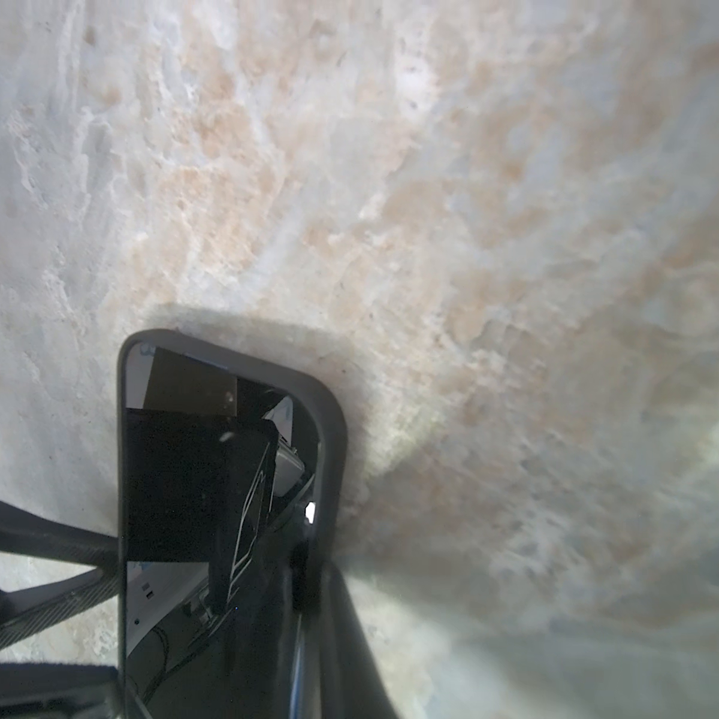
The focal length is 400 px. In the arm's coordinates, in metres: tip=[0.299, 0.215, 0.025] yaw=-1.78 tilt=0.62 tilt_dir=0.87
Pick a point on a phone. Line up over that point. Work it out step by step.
Phone: at (233, 432)
Going straight down, the gripper lands at: (327, 558)
Gap right in the picture: about -0.023 m
Gap up in the picture: about 0.031 m
Picture right, in the arm's axes = (cos(yaw), sin(yaw)) = (cos(-1.78), sin(-1.78)) = (-0.208, -0.978)
Picture up, in the arm's axes = (-sin(yaw), cos(yaw)) = (0.978, -0.208)
Move = gap right * picture right + gap up * picture up = -0.023 * (-0.208, -0.978) + 0.031 * (0.978, -0.208) = (0.035, 0.016) m
Target = tip + move = (0.299, 0.215) + (0.035, 0.016) = (0.334, 0.231) m
Length of the move = sqrt(0.035^2 + 0.016^2) = 0.038 m
Lined up to begin with (within 0.02 m)? 0.038 >= 0.02, so no
